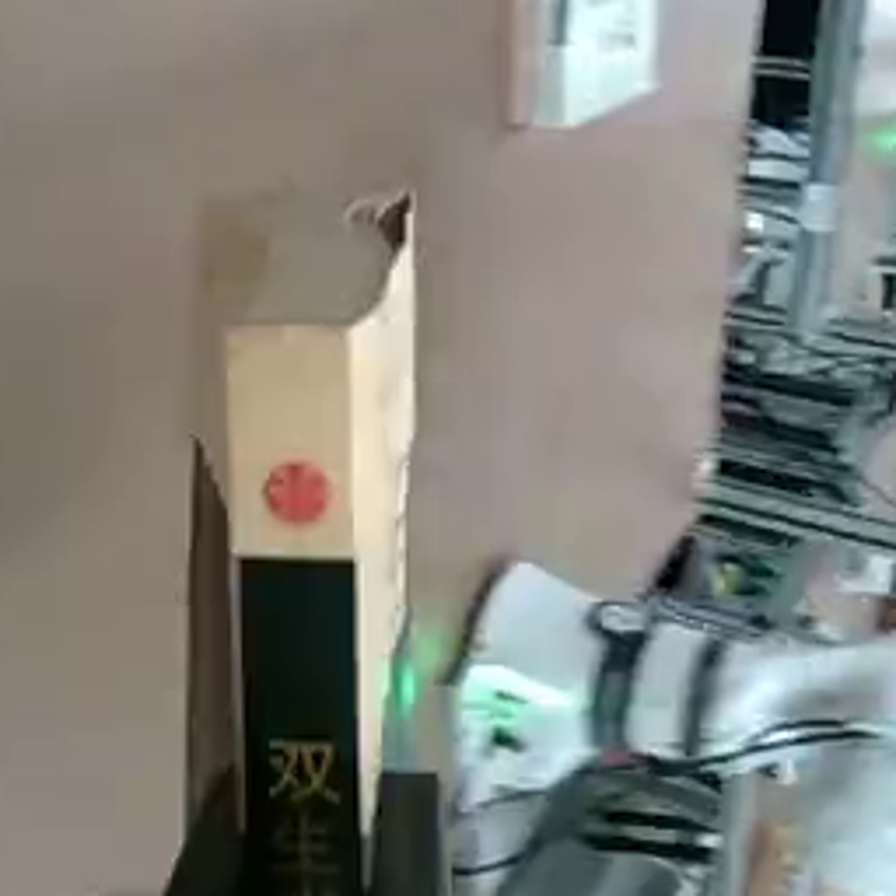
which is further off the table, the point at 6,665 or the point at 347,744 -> the point at 347,744
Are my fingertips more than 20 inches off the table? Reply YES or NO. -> NO
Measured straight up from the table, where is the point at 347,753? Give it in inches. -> around 14.2 inches
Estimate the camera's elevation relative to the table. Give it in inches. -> around 16.2 inches
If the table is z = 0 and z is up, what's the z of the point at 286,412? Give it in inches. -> around 13.9 inches
